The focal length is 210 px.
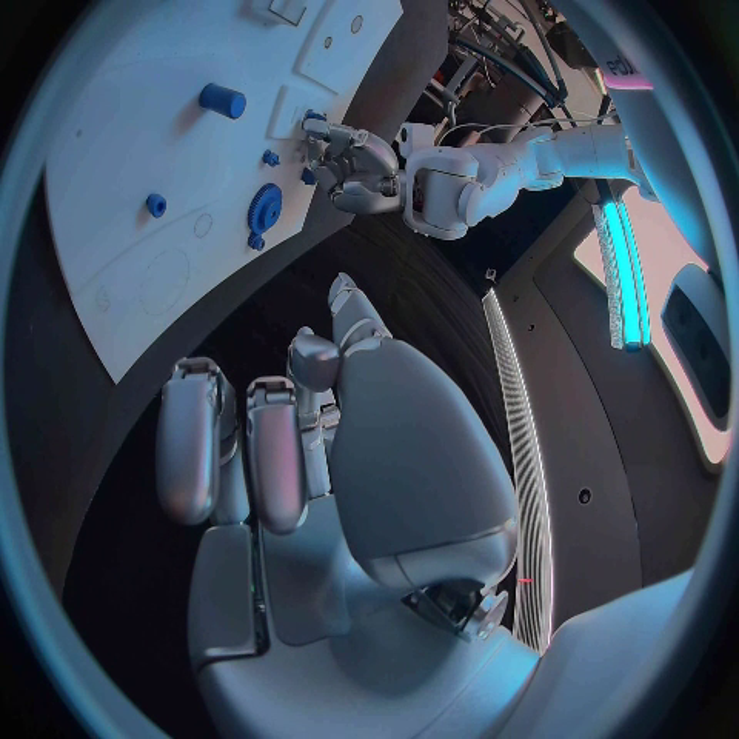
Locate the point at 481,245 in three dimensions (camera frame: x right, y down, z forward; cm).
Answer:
(171.4, -145.2, 254.6)

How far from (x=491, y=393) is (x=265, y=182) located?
1.91 meters

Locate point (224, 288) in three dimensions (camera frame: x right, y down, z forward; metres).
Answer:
(-0.220, -0.102, 0.275)

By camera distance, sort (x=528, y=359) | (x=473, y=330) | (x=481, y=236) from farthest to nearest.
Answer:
(x=481, y=236) → (x=473, y=330) → (x=528, y=359)

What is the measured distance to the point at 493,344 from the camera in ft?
7.19

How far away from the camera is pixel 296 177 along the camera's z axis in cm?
26.6

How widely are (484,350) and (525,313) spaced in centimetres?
69.5

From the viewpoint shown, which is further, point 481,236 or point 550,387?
point 481,236

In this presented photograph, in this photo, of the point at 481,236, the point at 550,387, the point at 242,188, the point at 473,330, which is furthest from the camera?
the point at 481,236

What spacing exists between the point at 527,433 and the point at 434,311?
1.08 m

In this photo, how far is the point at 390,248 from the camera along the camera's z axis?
5.449ft

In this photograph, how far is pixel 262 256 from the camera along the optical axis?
329 mm

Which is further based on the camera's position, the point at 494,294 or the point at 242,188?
the point at 494,294

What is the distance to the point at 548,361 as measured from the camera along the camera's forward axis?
139.2cm

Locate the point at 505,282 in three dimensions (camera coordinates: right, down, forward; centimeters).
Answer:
(209.9, -103.3, 255.0)

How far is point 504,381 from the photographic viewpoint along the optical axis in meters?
1.77

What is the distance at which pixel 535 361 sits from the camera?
5.023 ft

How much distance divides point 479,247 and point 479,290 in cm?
51.8

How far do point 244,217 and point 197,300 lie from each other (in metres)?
0.11

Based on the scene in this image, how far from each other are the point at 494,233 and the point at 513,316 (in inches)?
45.79

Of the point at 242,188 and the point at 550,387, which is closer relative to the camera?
the point at 242,188

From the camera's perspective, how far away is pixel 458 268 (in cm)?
271.0

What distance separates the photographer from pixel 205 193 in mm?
135
